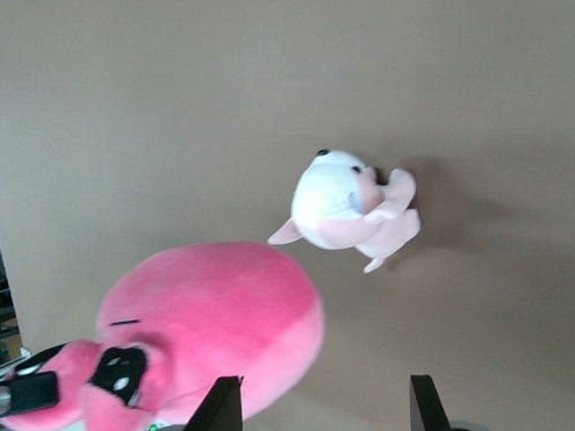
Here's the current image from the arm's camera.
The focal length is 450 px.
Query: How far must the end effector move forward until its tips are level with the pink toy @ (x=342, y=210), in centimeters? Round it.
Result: Roughly 32 cm.
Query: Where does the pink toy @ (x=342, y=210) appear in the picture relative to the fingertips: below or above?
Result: Above.
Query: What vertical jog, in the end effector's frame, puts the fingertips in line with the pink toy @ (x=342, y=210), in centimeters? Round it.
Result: Up by 4 cm.
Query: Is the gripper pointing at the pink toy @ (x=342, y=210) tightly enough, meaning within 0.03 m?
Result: No.
